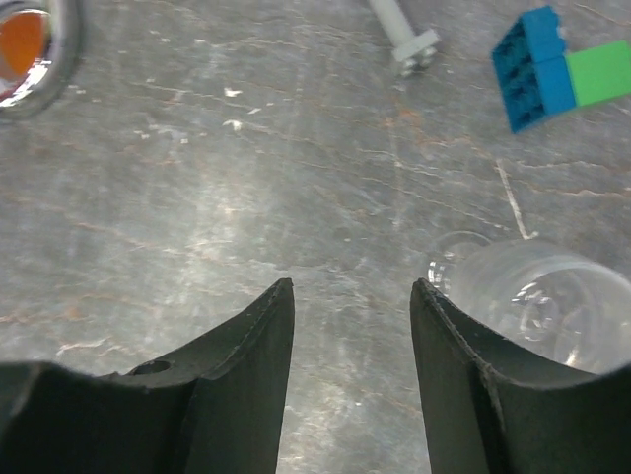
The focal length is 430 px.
Input: The grey peg near (415, 51) fixed: must the gripper move left to align with it?
(A) Yes
(B) No
Output: (B)
Input: Looking at this shot, is the blue brick near (528, 54) on the right side of the fingertips?
(A) Yes
(B) No
Output: (A)
